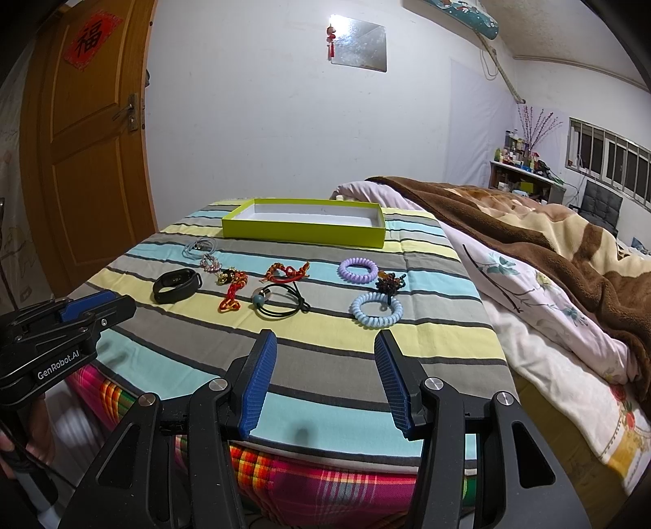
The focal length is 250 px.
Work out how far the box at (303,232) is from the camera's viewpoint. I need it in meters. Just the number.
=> 0.39
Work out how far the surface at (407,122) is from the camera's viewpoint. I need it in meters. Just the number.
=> 1.45
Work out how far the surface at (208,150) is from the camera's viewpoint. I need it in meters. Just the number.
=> 1.18
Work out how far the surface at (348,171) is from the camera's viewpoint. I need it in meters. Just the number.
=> 1.51
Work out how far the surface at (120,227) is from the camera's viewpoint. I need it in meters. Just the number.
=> 0.92
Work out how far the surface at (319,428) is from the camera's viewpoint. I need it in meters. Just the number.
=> 0.14
